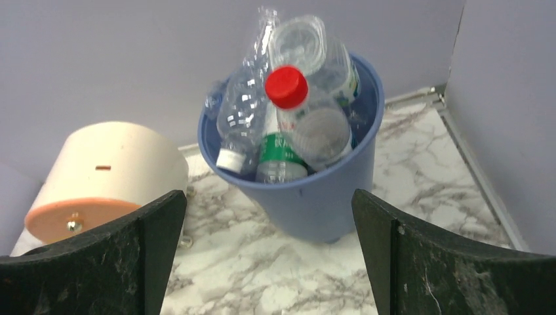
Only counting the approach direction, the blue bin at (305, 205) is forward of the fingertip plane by nine centimetres.
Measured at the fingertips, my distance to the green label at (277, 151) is nineteen centimetres.
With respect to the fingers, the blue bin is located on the right.
